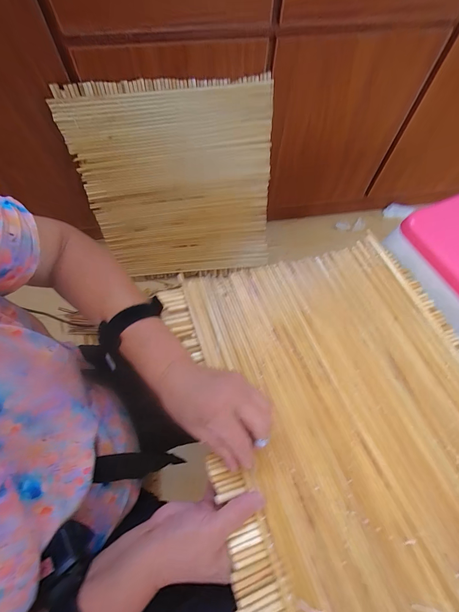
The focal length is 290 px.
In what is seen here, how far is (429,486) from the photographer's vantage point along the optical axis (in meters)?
0.321

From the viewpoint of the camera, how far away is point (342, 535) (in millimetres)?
282

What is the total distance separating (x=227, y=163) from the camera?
2.336 ft

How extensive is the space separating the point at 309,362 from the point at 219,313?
140 millimetres

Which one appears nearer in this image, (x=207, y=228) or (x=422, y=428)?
(x=422, y=428)

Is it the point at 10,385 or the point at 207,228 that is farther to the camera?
the point at 207,228

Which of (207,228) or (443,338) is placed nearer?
(443,338)

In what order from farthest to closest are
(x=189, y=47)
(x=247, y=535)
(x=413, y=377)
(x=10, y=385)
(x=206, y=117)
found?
(x=206, y=117) > (x=189, y=47) > (x=413, y=377) > (x=247, y=535) > (x=10, y=385)

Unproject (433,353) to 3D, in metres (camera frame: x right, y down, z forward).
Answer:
(0.292, 0.068, 0.421)

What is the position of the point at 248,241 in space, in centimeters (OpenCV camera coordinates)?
(5.5, -19.0, 85.8)

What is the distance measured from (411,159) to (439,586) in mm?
1039

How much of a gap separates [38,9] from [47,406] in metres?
0.614

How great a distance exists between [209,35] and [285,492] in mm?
725

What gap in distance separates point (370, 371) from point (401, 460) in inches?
4.16

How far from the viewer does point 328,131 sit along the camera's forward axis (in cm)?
77.6

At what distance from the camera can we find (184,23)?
0.511 meters

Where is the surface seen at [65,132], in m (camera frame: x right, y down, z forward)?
(-0.338, -0.357, 0.605)

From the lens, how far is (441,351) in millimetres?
425

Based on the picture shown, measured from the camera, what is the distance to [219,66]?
0.579m

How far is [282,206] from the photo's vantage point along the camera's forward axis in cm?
97.5

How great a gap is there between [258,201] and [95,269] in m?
0.547

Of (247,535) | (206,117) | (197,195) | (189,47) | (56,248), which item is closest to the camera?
(247,535)

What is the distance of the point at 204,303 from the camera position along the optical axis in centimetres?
42.5
